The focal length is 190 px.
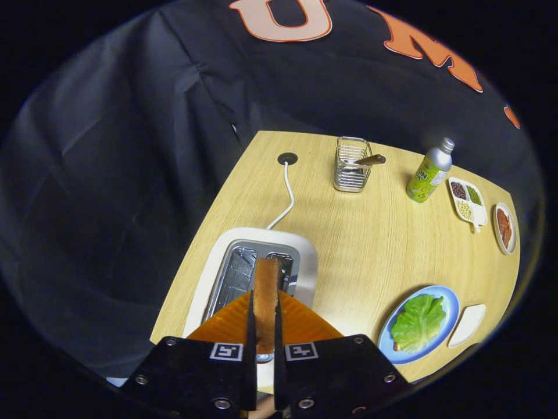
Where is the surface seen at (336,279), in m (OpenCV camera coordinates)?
(0.111, 0.149, 0.329)

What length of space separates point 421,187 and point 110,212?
3.042ft

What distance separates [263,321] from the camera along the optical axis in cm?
9.8

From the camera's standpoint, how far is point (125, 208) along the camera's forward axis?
20.97 inches

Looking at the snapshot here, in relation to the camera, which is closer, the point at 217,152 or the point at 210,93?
the point at 210,93

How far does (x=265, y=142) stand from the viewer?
0.599 m

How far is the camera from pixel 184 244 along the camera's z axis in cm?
85.2

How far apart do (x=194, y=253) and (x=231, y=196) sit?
0.618ft

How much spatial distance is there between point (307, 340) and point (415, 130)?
0.714 metres

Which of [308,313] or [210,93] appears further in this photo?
[210,93]

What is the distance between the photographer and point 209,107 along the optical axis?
0.666m

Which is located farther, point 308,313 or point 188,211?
point 188,211

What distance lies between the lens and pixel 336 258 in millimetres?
353

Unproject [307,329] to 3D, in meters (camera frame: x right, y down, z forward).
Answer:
(0.017, 0.074, 0.083)

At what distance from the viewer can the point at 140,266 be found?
0.589 m

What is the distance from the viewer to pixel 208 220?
0.452 m

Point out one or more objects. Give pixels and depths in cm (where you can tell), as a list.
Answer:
- small white tray [467,325]
- blue plate [418,324]
- white toaster [231,262]: 20.6 cm
- green bottle [430,173]
- wooden table [371,244]: 35.6 cm
- wire basket [351,164]

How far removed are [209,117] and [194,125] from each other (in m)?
0.078
